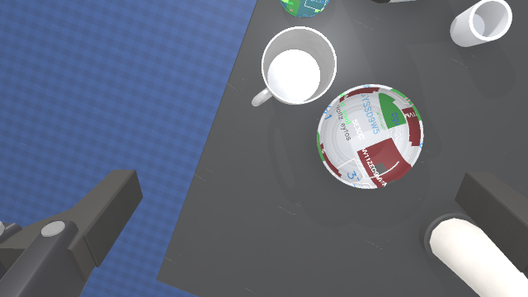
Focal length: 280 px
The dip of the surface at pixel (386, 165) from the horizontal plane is 36 degrees.
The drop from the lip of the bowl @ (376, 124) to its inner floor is 3.6 cm.
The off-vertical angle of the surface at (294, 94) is 90 degrees.
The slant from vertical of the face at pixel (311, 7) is 89 degrees.
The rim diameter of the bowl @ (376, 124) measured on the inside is 14.7 cm.
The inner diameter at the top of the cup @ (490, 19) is 4.7 cm.
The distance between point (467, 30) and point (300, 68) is 23.4 cm.
